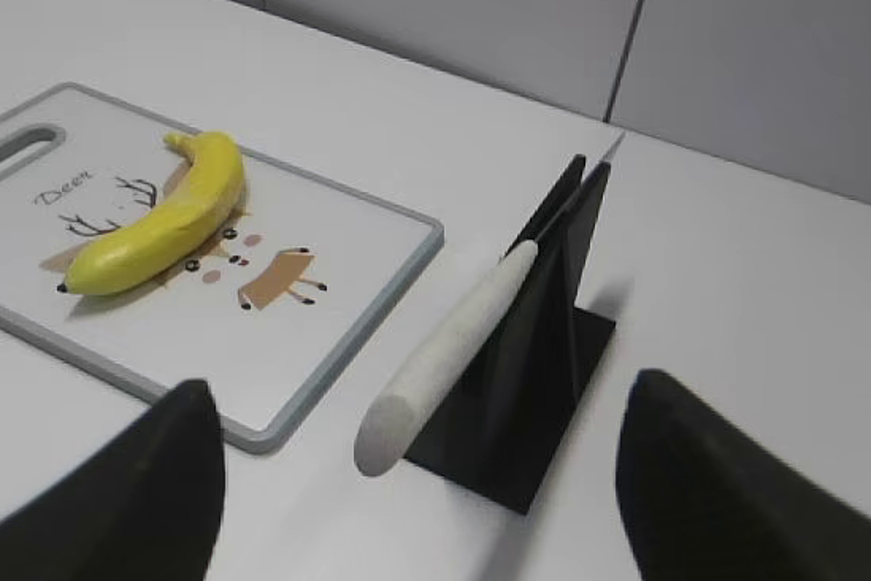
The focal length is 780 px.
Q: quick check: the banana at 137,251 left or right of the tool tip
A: left
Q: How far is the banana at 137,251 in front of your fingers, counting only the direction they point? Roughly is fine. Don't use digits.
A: thirty-five centimetres
